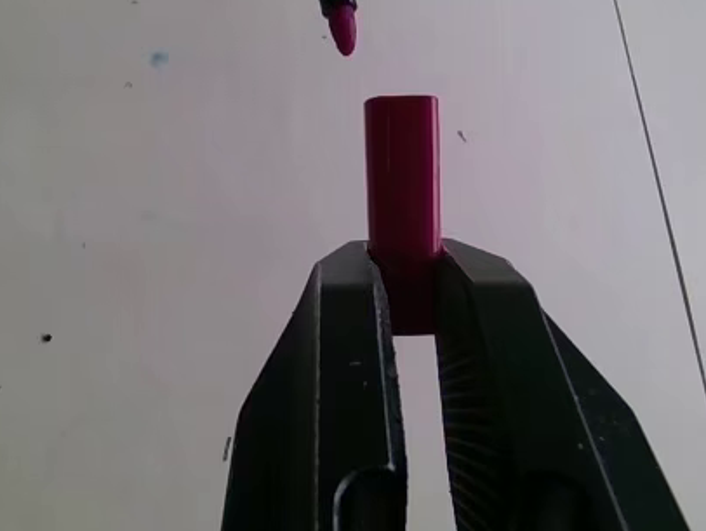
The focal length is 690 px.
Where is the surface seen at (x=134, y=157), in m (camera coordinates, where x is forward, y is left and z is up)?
(0.156, 0.051, 0.025)

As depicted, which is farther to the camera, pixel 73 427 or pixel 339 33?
pixel 73 427

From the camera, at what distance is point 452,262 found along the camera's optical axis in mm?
90

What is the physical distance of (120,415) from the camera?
0.146 metres

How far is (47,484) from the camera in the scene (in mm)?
136

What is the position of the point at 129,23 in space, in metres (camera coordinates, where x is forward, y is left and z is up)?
(0.159, 0.054, 0.059)

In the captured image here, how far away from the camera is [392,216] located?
98 millimetres

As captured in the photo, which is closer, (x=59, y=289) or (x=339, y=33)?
(x=339, y=33)

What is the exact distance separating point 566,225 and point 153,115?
15.0cm

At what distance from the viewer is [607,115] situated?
0.269 meters

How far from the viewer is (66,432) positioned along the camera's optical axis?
140 mm

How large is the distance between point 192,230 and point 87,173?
27mm

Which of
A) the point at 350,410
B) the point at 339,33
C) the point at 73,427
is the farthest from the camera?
the point at 73,427

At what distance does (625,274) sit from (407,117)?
18.6cm

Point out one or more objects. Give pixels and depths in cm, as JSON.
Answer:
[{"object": "single red cap", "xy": [399, 169], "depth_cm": 9.8}]

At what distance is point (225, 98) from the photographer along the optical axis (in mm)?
171

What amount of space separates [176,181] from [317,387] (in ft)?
0.347

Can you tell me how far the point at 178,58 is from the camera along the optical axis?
0.165m
